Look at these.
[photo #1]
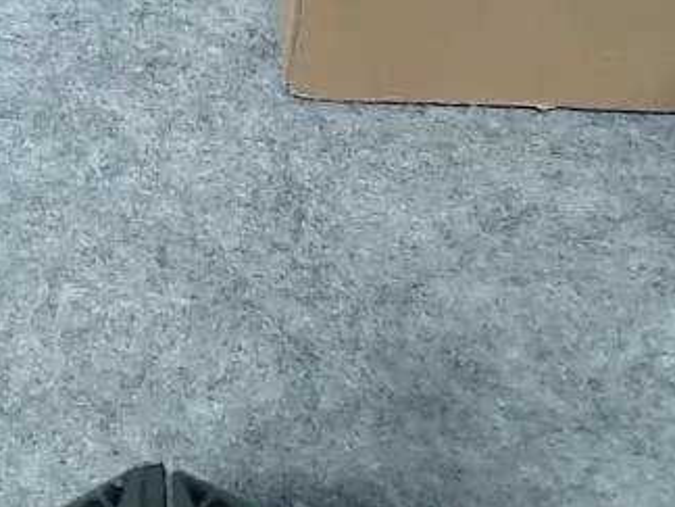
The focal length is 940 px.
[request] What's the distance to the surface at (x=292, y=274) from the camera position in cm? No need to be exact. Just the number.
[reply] 22
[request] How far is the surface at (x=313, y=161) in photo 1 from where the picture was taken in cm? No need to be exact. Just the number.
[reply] 24
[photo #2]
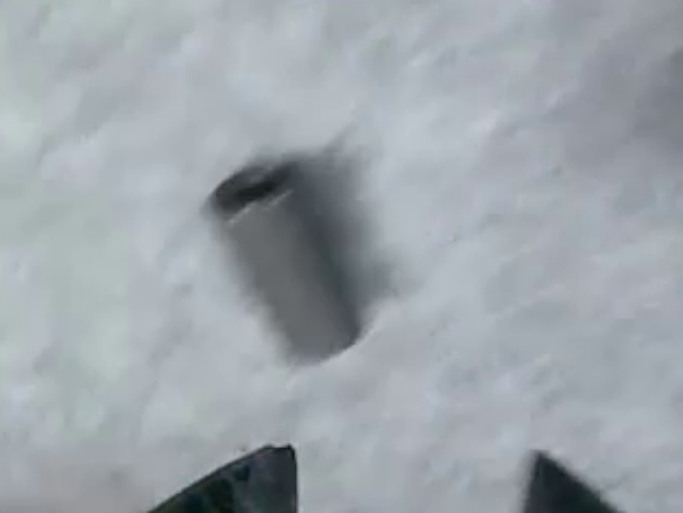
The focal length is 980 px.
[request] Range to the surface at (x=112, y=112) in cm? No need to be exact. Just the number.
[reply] 18
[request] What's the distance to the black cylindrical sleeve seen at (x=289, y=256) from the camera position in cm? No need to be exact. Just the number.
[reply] 17
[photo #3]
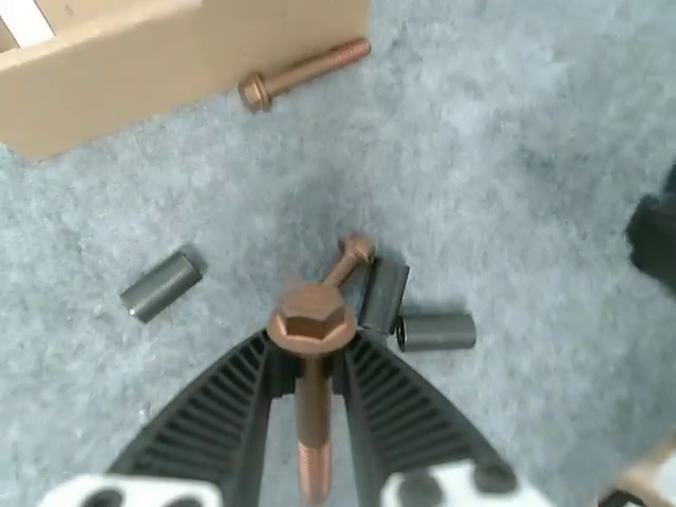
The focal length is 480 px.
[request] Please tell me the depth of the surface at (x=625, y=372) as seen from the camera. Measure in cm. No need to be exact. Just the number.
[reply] 24
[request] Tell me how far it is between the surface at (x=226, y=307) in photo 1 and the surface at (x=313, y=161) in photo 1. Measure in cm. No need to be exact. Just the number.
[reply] 5
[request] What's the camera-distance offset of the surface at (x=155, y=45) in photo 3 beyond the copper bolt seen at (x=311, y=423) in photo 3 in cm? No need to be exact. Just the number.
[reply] 8
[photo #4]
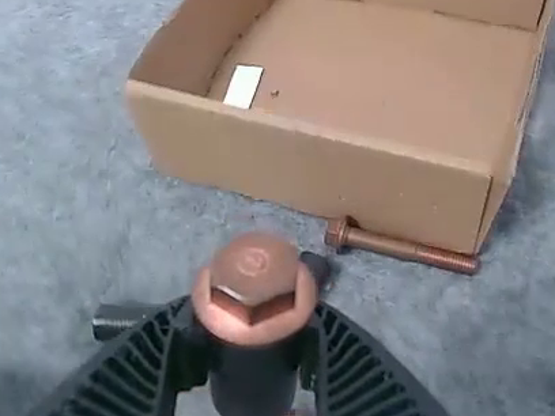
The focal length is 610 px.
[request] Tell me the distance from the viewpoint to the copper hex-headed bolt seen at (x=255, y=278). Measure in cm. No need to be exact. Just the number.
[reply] 11
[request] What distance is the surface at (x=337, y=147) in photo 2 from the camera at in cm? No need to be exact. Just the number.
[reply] 18
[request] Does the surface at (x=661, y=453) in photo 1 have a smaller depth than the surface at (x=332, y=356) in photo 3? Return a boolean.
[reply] false
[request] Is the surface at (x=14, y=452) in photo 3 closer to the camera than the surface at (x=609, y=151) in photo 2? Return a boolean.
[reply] false
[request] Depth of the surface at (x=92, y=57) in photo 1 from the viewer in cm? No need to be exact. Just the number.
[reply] 25
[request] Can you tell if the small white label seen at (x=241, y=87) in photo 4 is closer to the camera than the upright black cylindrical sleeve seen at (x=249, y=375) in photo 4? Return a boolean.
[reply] false
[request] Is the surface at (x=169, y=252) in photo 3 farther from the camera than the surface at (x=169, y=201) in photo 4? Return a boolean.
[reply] false
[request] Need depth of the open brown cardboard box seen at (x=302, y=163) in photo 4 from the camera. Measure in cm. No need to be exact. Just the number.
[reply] 29
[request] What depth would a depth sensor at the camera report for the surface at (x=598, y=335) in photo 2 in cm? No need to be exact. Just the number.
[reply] 19
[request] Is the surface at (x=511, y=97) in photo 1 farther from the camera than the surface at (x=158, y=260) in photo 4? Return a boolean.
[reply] false
